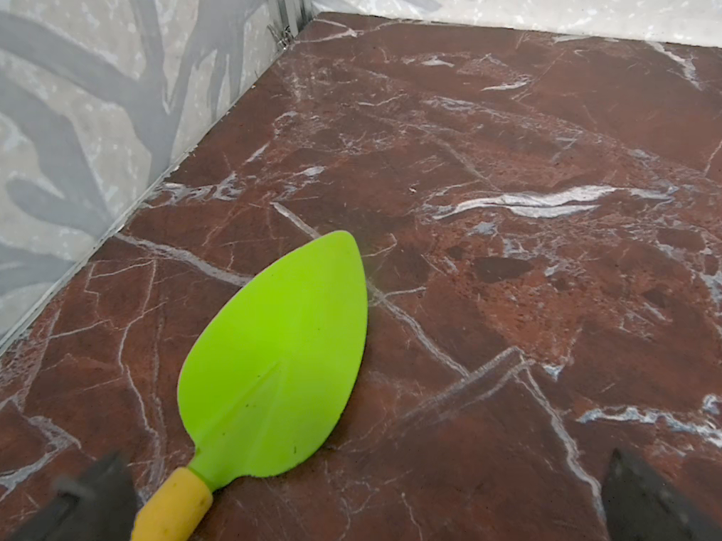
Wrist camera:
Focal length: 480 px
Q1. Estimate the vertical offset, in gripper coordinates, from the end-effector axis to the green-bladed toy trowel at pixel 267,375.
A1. 2.3 inches down.

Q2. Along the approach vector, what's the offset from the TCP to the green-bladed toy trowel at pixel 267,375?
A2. Around 3.3 inches.

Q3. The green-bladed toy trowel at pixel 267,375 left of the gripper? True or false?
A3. True.

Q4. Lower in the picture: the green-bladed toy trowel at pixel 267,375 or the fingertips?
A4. The fingertips.

